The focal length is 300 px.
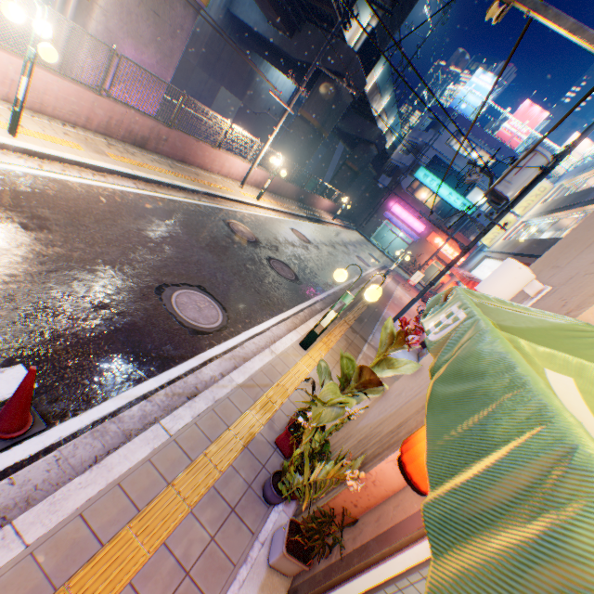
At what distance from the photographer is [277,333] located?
6969mm

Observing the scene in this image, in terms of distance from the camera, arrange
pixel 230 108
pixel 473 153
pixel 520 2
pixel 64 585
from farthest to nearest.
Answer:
pixel 473 153
pixel 230 108
pixel 520 2
pixel 64 585

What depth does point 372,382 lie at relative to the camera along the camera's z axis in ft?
12.1

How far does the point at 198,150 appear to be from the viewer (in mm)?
11961

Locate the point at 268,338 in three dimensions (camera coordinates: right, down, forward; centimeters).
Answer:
(-63, 91, 658)

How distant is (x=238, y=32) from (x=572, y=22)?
86.3 feet

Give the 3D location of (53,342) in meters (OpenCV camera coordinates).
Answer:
(-2.97, 0.55, 3.62)

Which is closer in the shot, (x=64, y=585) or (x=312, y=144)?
(x=64, y=585)

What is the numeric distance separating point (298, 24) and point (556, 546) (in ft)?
82.4

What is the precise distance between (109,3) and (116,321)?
959 cm

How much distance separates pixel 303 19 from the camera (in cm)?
1812

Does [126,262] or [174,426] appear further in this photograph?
[126,262]

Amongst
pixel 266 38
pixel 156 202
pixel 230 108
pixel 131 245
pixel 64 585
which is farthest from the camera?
pixel 230 108

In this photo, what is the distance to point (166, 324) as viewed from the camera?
5.01 m

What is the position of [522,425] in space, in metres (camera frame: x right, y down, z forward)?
(0.45, 0.26, 0.59)

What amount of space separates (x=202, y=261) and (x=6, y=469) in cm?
538

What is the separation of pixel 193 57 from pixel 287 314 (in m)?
22.4

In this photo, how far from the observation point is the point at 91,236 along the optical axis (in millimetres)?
5523

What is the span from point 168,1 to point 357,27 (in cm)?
1315

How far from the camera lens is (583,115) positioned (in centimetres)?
6356

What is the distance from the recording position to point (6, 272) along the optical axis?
394 centimetres

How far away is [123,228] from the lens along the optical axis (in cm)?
635

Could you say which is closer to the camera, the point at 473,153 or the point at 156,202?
the point at 156,202
